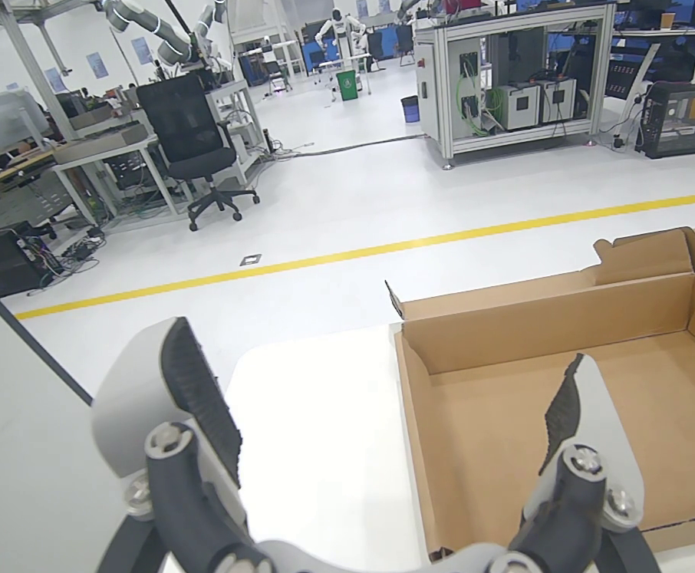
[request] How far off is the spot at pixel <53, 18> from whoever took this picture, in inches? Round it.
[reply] 148 in
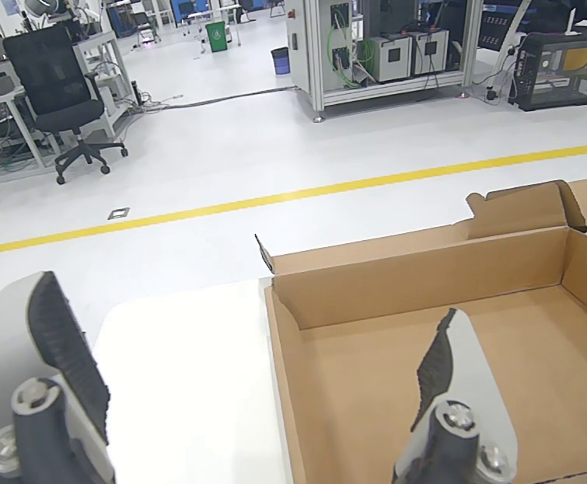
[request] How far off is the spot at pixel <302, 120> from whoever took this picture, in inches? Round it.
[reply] 123 in
